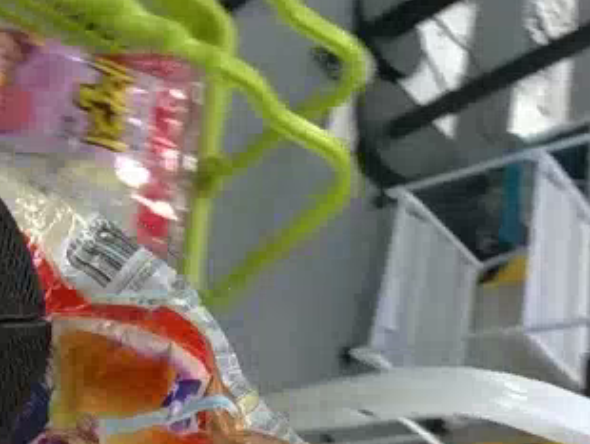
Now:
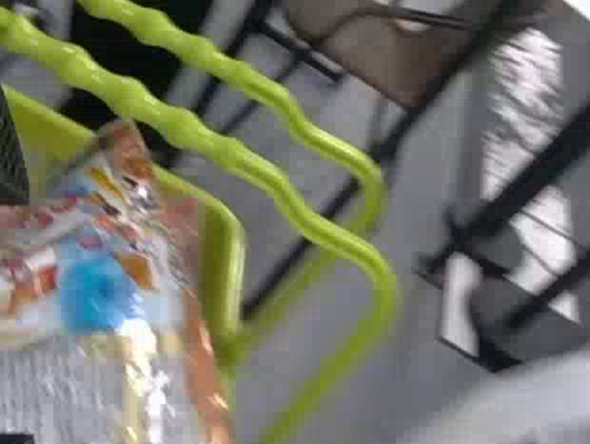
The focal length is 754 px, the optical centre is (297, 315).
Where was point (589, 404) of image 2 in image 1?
[477, 405]
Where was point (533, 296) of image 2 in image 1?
[420, 106]
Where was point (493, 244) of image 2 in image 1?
[395, 45]
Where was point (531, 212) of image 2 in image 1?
[439, 17]
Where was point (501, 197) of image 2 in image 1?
[415, 0]
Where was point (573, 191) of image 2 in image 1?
[485, 2]
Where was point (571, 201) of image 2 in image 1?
[480, 11]
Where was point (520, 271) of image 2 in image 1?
[413, 78]
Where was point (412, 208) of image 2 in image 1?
out of view
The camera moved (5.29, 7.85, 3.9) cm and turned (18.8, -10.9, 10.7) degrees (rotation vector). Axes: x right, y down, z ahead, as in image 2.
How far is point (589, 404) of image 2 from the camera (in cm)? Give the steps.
Same point in image 1: (477, 405)
Lens distortion: small
With the camera's turn undone = (477, 405) rotated by (-18.8, 10.9, -10.7) degrees = (707, 635)
Disparity in y = 635 - 404 = 231 px
Pixels from centre = 635 - 315 = 320 px
Depth = (focal length * move down - pixels from centre * move ahead) / disparity = (754 * 7.85 - 320 * 3.9) / 231 = (5918.9 - 1248) / 231 = 4670.9 / 231 = 20.2 cm
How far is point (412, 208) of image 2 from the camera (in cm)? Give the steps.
Same point in image 1: out of view, so can't triangulate
Depth by eye: about 234.9 cm
